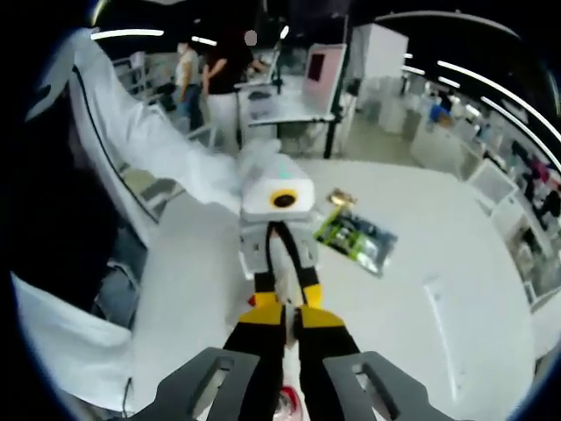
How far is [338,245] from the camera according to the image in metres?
0.35

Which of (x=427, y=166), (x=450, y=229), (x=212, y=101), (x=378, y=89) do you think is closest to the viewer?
(x=450, y=229)

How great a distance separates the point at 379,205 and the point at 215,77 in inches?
63.77

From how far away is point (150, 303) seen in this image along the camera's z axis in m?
0.24

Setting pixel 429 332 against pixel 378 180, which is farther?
pixel 378 180

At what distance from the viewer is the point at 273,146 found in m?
0.19

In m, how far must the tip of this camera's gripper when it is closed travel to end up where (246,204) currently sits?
0.11

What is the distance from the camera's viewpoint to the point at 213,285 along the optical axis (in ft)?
0.93

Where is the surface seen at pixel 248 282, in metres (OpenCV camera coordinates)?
(-0.072, 0.106, 0.293)

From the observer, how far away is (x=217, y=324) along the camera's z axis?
0.24 meters

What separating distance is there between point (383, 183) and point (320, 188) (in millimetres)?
215

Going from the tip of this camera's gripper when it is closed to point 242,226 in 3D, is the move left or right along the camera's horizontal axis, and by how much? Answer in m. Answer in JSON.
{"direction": "left", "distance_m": 0.068}

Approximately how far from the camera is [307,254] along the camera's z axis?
0.21m

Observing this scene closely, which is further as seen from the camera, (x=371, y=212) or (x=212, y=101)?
(x=212, y=101)

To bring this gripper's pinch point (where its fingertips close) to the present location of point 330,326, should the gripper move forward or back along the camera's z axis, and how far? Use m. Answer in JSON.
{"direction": "back", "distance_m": 0.045}

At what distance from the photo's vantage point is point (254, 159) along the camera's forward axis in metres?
0.17

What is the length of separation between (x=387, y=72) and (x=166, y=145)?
14.417ft

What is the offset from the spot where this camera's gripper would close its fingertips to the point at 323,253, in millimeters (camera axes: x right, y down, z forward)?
(47, 8, 215)

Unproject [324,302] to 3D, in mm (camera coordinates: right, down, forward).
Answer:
(54, 135, 279)

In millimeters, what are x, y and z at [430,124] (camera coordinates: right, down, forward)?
(1932, -1322, 1796)

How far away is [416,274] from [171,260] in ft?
1.63

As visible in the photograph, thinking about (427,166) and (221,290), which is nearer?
(221,290)

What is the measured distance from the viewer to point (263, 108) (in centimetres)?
56.5

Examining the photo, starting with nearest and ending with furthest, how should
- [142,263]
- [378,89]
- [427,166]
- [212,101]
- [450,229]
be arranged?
[142,263] < [450,229] < [212,101] < [427,166] < [378,89]

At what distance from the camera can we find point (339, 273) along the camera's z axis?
0.32 meters

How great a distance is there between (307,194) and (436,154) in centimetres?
273.1

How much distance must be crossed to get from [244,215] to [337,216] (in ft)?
0.84
